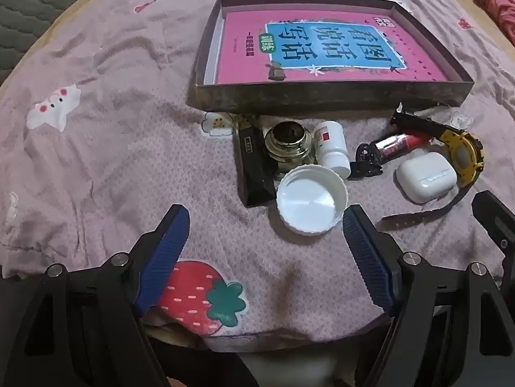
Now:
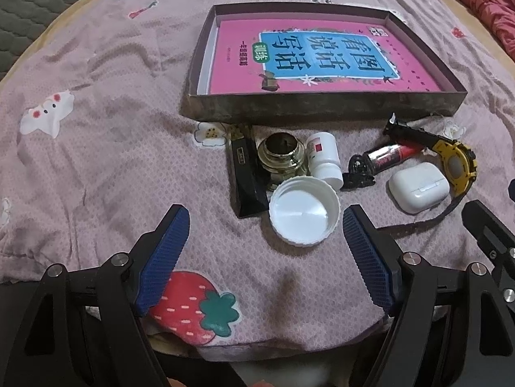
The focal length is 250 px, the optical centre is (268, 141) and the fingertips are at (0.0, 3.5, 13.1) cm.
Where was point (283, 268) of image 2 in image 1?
[290, 258]
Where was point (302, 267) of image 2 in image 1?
[310, 256]
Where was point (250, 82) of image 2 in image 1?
[256, 72]
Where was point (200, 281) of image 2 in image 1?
[207, 270]
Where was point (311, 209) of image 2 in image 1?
[318, 197]
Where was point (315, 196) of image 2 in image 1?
[323, 184]
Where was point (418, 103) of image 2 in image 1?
[425, 93]
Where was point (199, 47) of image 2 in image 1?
[205, 38]
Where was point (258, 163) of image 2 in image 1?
[265, 152]
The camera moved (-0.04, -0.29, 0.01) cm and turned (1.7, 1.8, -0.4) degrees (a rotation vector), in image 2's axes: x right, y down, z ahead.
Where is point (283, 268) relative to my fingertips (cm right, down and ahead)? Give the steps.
Match in image 1: (290, 258)
Lens distortion: too large to triangulate
Depth by eye: about 15.7 cm
Right of the camera: about 1.0 cm
Down from the camera: about 8.8 cm
From the fingertips = (right, down, depth) - fingertips = (1.0, 8.8, 15.7) - (0.0, 3.5, 13.1) = (1.0, 5.3, 2.6) cm
Would closing now pinch that exact spot? no
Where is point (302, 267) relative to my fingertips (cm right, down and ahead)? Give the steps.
Match in image 1: (310, 256)
Lens distortion: too large to triangulate
Depth by eye: about 15.8 cm
Right of the camera: about 2.4 cm
Down from the camera: about 8.8 cm
From the fingertips = (right, down, depth) - fingertips = (2.4, 8.8, 15.8) - (0.0, 3.5, 13.1) = (2.4, 5.3, 2.7) cm
Would closing now pinch that exact spot? no
